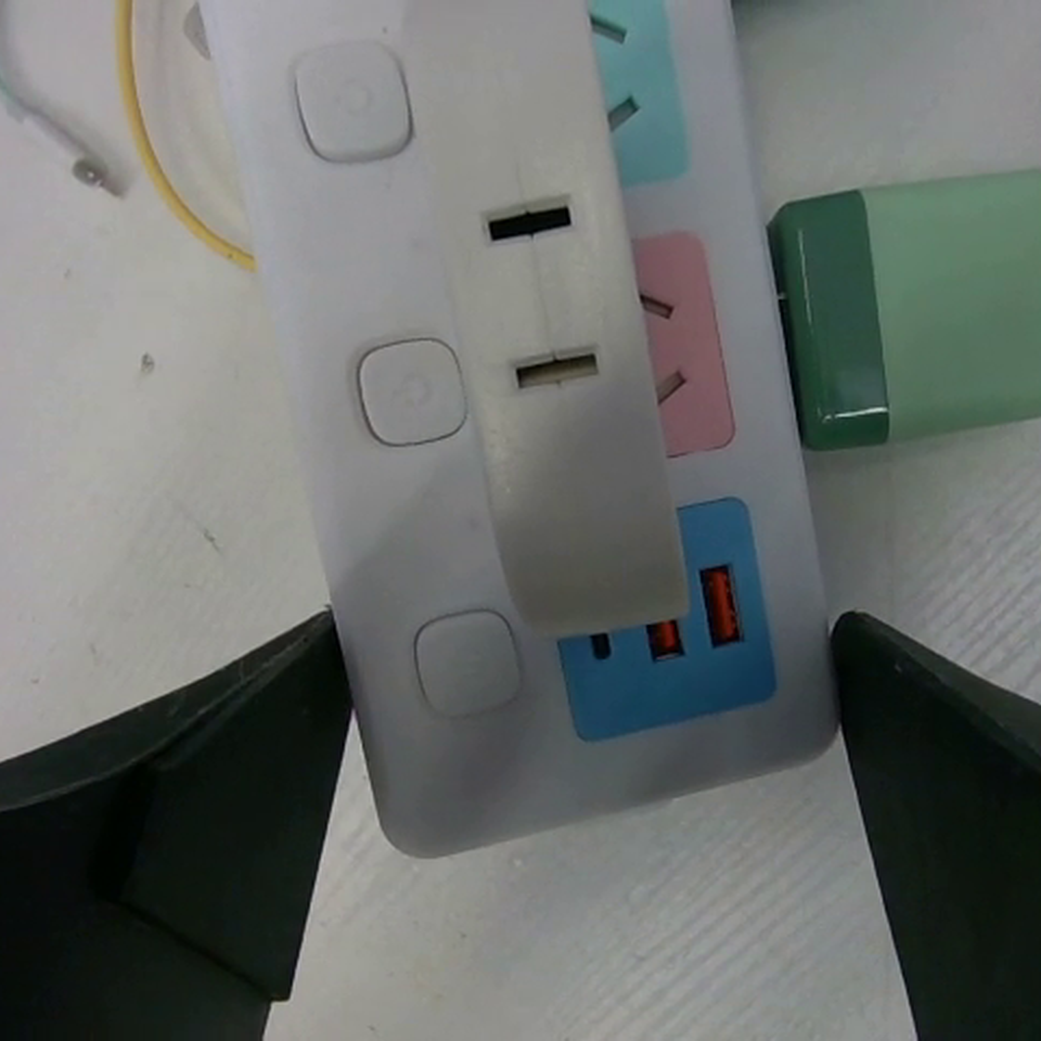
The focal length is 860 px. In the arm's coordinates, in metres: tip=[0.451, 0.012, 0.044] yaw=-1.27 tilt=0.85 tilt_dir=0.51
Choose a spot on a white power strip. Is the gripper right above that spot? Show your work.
White power strip: at (430, 302)
Spot straight below the gripper: (597, 636)
Offset right in the image ≈ -0.018 m
Offset up in the image ≈ 0.052 m
Image right, in the arm's axes = (cos(yaw), sin(yaw)) = (cos(-1.27), sin(-1.27)) = (0.296, -0.955)
Image up, in the arm's axes = (-sin(yaw), cos(yaw)) = (0.955, 0.296)
Move = offset right × image right + offset up × image up = -0.018 × (0.296, -0.955) + 0.052 × (0.955, 0.296) = (0.044, 0.033) m
New position = tip + move = (0.451, 0.012) + (0.044, 0.033) = (0.495, 0.045) m
Length of the move = √(0.044² + 0.033²) = 0.055 m
Lined up (within 0.02 m)? 0.055 ≥ 0.02, so no
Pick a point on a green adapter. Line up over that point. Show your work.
Green adapter: at (922, 291)
Spot straight below the gripper: (597, 636)
Offset right in the image ≈ 0.053 m
Offset up in the image ≈ 0.056 m
Image right, in the arm's axes = (cos(yaw), sin(yaw)) = (cos(-1.27), sin(-1.27)) = (0.296, -0.955)
Image up, in the arm's axes = (-sin(yaw), cos(yaw)) = (0.955, 0.296)
Move = offset right × image right + offset up × image up = 0.053 × (0.296, -0.955) + 0.056 × (0.955, 0.296) = (0.069, -0.034) m
New position = tip + move = (0.451, 0.012) + (0.069, -0.034) = (0.520, -0.022) m
Length of the move = √(0.069² + (-0.034)²) = 0.077 m
Lined up before the move (within 0.02 m)? 0.077 ≥ 0.02, so no
